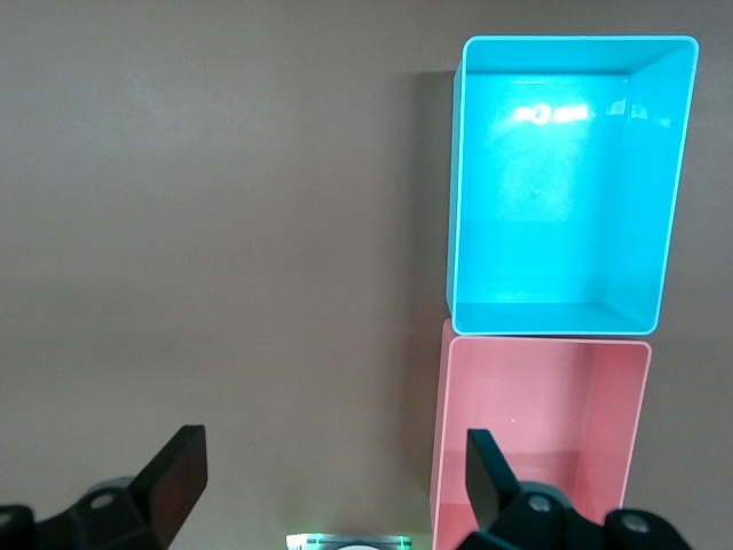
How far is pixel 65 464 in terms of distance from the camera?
2.205 feet

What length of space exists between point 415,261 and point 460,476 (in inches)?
13.46

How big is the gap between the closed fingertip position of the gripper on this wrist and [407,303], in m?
0.454

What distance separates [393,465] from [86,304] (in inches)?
19.76

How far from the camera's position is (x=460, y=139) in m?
0.471

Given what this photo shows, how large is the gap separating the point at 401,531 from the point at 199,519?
1.047 ft

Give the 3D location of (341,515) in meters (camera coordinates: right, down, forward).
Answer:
(-0.043, 0.374, 0.691)

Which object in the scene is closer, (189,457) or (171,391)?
(189,457)

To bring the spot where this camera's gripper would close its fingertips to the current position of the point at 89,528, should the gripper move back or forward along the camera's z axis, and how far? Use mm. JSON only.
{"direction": "back", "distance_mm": 67}

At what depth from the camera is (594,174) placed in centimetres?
57.5

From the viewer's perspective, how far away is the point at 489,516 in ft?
0.390

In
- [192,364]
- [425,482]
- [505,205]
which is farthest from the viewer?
[425,482]

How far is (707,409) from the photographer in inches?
25.43

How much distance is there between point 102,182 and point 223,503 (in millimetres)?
505

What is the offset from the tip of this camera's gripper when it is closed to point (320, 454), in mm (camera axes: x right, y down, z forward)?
(-63, 208, 502)

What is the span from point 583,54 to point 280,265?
44.3 cm

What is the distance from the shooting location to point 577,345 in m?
0.624

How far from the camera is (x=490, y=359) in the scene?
24.82 inches

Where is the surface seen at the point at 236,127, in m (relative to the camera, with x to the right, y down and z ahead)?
(-0.169, -0.190, 0.563)

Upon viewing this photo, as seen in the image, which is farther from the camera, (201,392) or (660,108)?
(201,392)

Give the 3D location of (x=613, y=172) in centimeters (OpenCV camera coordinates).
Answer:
(31.8, -13.6, 57.4)

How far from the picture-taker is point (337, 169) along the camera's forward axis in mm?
574

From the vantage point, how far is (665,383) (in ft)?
2.091

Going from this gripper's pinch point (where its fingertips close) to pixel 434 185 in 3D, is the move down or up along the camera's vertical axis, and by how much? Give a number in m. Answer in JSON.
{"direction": "up", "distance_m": 0.179}

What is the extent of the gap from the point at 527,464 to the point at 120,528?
0.684 meters

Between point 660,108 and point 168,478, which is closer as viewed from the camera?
point 168,478

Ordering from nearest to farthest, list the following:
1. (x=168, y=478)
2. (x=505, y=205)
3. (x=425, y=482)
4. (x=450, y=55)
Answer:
(x=168, y=478) < (x=450, y=55) < (x=505, y=205) < (x=425, y=482)
